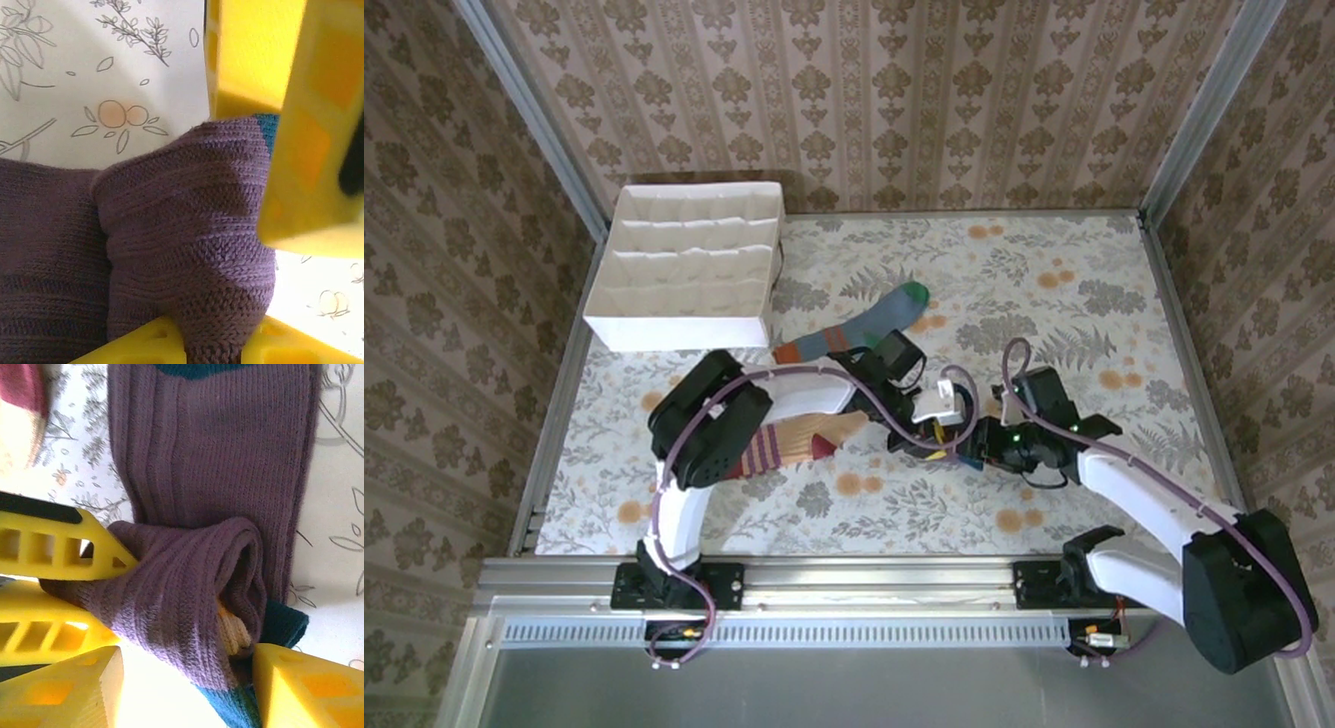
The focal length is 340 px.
- Is the purple sock at x=187, y=227 less than 6 cm from where the fingers end? (yes/no)
- Yes
